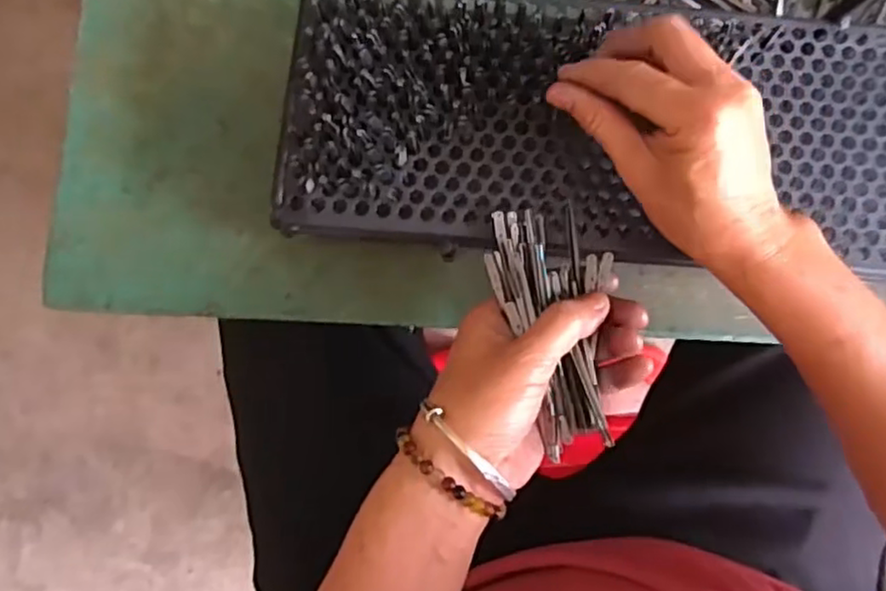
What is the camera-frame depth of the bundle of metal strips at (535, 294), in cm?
34.2
